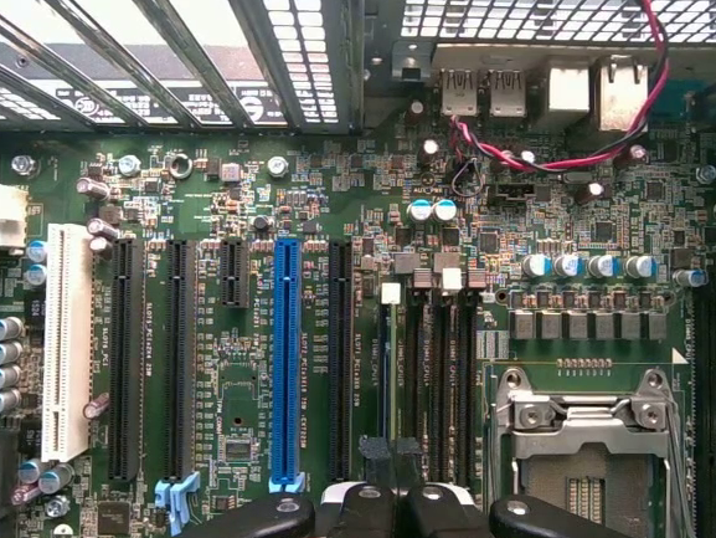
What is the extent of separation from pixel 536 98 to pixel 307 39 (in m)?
0.099

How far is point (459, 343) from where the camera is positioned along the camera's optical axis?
18.9 cm

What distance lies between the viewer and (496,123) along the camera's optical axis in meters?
0.188

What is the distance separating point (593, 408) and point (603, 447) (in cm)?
1.6

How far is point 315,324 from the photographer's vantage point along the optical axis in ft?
0.630

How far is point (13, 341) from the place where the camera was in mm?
190

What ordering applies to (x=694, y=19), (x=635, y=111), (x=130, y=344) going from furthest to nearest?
(x=130, y=344) → (x=635, y=111) → (x=694, y=19)

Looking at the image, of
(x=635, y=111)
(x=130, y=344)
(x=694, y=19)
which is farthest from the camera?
(x=130, y=344)

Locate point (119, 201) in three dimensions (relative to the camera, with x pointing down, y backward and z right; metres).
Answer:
(-0.027, -0.194, -0.094)

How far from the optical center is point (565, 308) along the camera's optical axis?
0.626ft

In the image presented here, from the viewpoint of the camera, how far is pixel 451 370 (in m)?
0.190

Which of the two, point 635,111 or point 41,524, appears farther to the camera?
point 41,524

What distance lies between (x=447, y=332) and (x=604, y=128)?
0.300 feet

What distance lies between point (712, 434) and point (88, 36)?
9.76 inches

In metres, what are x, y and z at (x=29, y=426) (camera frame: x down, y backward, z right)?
(0.060, -0.187, -0.125)

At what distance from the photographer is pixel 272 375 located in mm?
191

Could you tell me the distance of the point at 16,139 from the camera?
0.195 meters

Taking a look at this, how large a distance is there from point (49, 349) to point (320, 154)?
0.123 m

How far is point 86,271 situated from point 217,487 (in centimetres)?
9.8

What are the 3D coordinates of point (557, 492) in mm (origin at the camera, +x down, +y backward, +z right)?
(87, -187, 77)

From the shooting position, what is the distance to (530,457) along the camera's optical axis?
18.7 cm

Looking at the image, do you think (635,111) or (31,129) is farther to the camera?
(31,129)

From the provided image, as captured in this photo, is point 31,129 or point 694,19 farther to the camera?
point 31,129
